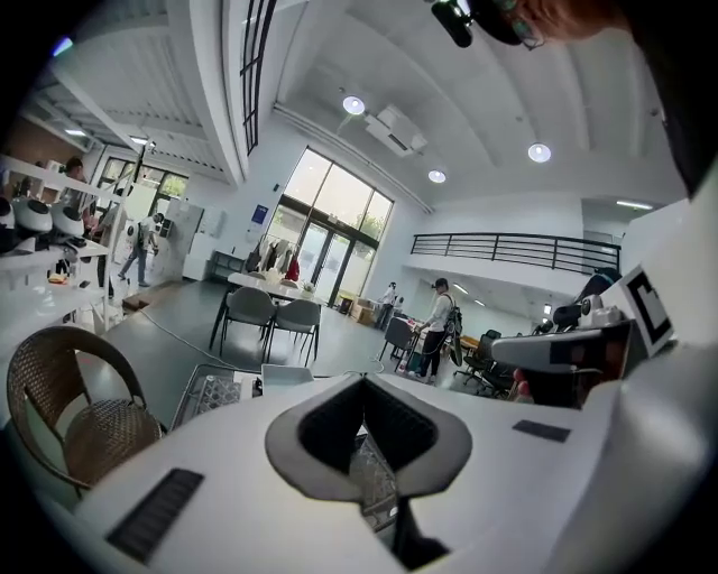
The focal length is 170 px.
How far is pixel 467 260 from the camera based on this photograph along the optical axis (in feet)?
14.307

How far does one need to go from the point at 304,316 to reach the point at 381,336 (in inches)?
119.79

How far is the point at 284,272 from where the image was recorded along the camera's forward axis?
4268mm

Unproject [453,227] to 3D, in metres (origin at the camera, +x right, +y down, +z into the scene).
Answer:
(3.069, -2.073, 5.028)

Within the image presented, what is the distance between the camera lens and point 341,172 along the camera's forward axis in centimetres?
497.3

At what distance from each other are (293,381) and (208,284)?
4.274 m

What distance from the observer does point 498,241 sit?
376.0 cm

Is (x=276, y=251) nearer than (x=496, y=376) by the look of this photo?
No

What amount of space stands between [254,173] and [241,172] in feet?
2.069

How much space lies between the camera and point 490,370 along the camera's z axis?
2378mm

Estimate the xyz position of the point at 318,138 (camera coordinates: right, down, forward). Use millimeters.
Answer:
(-1273, -4484, 3959)

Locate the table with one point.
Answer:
[214, 392]

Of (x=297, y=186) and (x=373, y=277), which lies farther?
(x=373, y=277)

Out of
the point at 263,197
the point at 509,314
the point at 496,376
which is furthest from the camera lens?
the point at 509,314

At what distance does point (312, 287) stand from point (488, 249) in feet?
15.190

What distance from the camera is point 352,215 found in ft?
17.839

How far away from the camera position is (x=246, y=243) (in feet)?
12.500

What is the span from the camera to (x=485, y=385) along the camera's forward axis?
8.745ft
